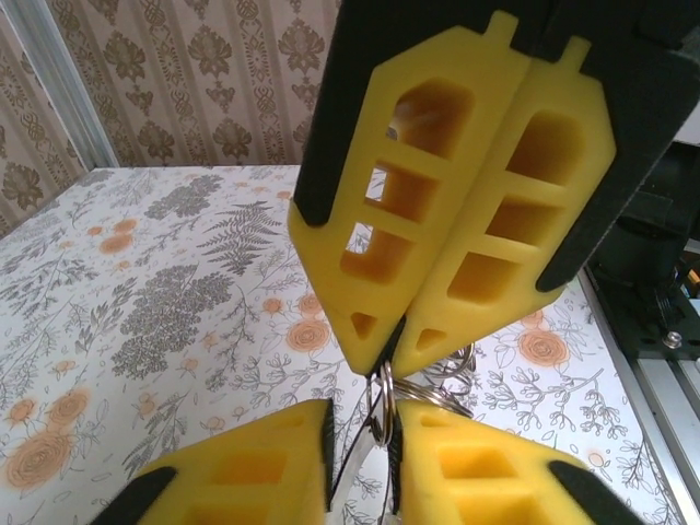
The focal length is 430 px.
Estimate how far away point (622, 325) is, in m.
0.36
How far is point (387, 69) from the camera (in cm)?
5.7
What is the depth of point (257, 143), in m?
0.72
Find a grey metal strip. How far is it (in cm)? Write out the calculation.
Pixel: (30, 16)
Opposite edges: (45, 90), (78, 73)
Span in pixels = sqrt((78 - 45)^2 + (90 - 73)^2) = 37 px
True span ≈ 5.7 cm
Depth = focal length * true span / span in pixels = 430 * 5.7 / 37 = 66.2 cm
